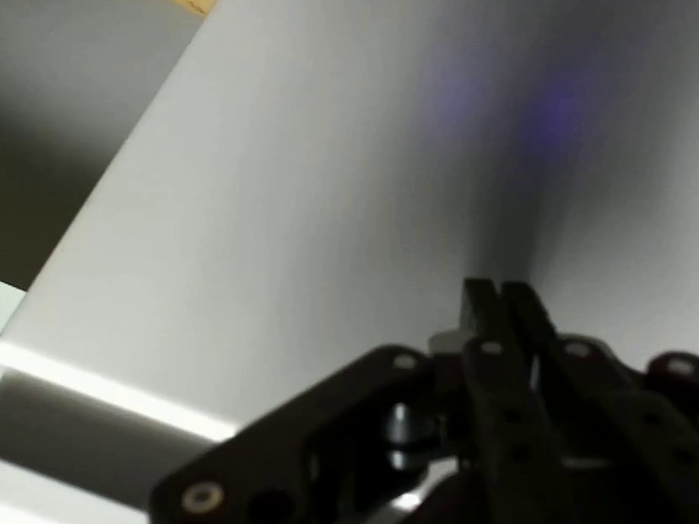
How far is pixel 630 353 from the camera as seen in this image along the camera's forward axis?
18.1cm

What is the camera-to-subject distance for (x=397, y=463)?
12.3 centimetres

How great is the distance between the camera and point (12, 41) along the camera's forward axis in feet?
3.498

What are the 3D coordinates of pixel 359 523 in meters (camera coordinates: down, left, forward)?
(0.047, -0.002, 0.111)

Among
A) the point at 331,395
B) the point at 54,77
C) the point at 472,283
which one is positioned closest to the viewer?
the point at 331,395

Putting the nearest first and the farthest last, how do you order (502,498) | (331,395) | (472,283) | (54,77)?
(502,498)
(331,395)
(472,283)
(54,77)

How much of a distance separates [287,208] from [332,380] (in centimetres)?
8.5

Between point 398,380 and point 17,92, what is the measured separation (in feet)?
3.701

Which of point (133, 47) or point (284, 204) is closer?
point (284, 204)

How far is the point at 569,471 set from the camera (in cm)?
9.2

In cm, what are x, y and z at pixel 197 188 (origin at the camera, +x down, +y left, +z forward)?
(-2.2, 4.6, 18.9)

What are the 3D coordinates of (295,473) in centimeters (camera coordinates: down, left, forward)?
(3.1, 0.8, 9.1)

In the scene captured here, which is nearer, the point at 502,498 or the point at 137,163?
the point at 502,498

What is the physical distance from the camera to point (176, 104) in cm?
19.8

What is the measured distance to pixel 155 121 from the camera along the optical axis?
0.196 metres

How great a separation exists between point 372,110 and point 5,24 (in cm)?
110.3

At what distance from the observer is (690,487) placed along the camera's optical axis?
78mm

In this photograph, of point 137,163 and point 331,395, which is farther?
point 137,163

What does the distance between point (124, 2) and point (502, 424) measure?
1220 mm

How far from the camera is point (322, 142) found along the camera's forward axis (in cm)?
19.8

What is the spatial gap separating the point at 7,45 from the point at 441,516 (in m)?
1.206

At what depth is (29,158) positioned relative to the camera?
102.8 centimetres

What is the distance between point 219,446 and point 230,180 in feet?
0.360
